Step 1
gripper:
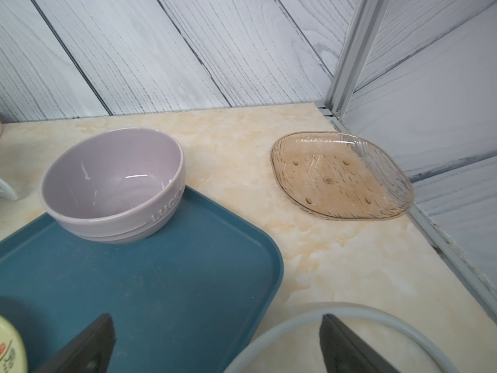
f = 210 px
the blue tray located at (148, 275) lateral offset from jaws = 5.9 cm to the left
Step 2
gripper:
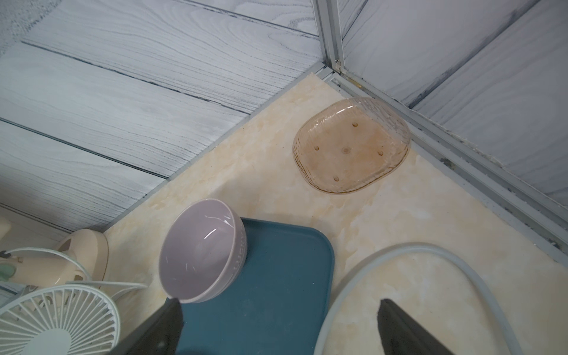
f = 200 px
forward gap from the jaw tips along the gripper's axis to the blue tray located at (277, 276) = 10.7 cm
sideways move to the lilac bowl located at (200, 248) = 11.4 cm to the left
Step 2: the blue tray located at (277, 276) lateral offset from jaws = 0.6 cm to the left
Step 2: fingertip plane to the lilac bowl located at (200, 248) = 14.7 cm
